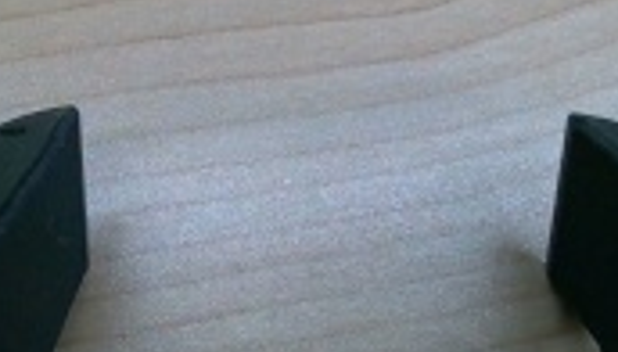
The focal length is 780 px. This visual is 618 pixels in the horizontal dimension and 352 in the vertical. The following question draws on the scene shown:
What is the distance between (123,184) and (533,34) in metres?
0.072

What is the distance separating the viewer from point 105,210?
4.46 inches

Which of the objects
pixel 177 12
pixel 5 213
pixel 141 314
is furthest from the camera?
pixel 177 12

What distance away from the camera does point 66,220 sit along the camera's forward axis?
8.5 cm

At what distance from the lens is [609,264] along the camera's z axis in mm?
86

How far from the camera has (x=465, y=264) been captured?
4.50 inches

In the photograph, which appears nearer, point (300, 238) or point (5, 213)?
point (5, 213)

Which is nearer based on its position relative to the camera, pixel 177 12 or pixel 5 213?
pixel 5 213

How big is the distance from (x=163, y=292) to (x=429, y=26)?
62 millimetres

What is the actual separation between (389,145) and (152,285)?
41 mm

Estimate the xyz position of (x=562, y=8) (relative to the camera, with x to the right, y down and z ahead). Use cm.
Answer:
(4.3, -2.9, 13.5)

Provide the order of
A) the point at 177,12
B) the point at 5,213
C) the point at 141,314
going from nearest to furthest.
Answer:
the point at 5,213
the point at 141,314
the point at 177,12

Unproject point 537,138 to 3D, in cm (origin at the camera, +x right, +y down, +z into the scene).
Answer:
(3.5, -0.6, 12.4)

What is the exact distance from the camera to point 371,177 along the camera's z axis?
11.9 centimetres

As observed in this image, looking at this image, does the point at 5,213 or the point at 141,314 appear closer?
the point at 5,213

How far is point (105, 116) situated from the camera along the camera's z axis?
0.119 meters

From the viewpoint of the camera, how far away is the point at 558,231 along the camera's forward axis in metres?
0.104

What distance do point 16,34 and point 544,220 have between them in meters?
0.088

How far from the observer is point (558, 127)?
4.92 inches

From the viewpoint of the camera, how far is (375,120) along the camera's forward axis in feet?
0.402

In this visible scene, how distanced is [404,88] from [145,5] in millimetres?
45

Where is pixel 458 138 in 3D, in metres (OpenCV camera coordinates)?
(0.023, -0.006, 0.123)
